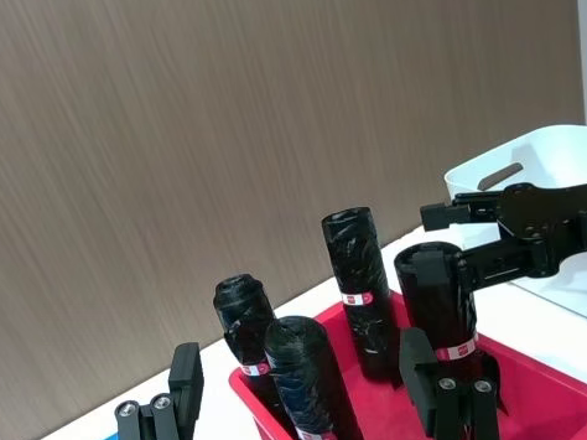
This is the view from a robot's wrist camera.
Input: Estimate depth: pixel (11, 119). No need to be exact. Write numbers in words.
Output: Four hundred fifty-four millimetres
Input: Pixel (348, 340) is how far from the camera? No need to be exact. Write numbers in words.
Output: Four hundred ninety-five millimetres
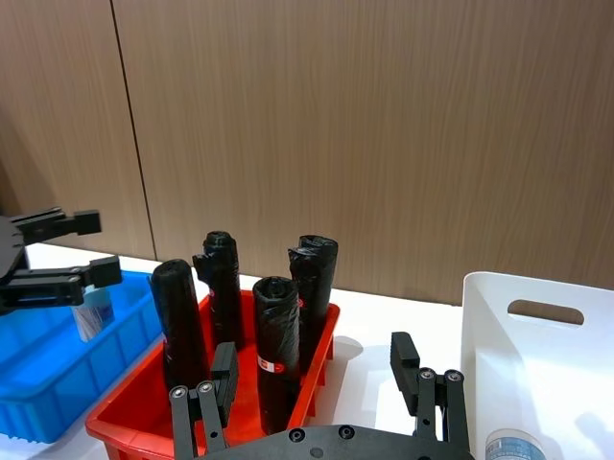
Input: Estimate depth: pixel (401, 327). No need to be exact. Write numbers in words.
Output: Five hundred fifty-four millimetres
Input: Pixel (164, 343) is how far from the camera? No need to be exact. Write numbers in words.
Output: Three hundred eighty-six millimetres
